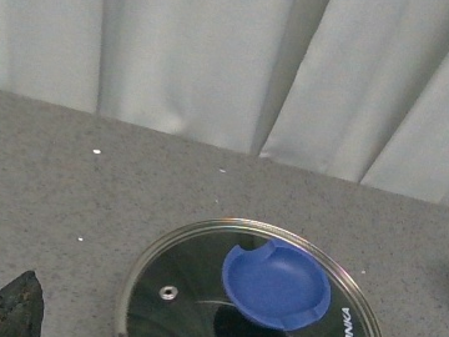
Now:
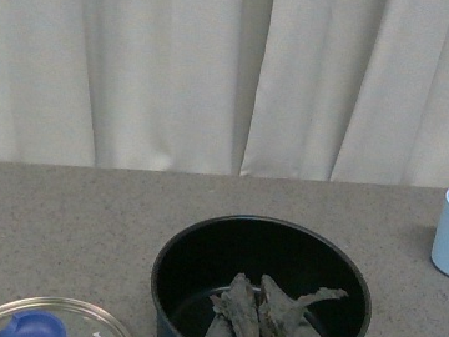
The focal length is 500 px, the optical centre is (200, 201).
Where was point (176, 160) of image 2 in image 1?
[189, 124]
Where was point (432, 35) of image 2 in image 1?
out of view
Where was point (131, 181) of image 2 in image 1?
[133, 141]
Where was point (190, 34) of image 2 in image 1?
out of view
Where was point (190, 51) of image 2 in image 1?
[230, 2]
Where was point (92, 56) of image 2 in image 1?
out of view
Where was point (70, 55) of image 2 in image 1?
out of view
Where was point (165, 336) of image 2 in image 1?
out of view
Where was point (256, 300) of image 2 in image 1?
on the gripper
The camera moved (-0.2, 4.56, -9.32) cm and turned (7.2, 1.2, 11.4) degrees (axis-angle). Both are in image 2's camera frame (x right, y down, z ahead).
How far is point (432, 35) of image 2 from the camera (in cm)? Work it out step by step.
In image 1: out of view, so can't triangulate
Estimated depth ≈ 56.4 cm
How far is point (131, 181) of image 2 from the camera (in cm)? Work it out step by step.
In image 1: (133, 141)
Lens distortion: small
With the camera's turn undone = (133, 141) rotated by (-7.2, -1.2, -11.4) degrees = (118, 219)
Disparity in y = 219 - 181 = 38 px
Pixels from centre = 219 - 201 = 18 px
Depth = (focal length · move down - pixels from centre · move ahead) / disparity = (500 · 4.56 - 18 · (-9.32)) / 38 = (2280 - (-167.76)) / 38 = 2447.76 / 38 = 64.4 cm
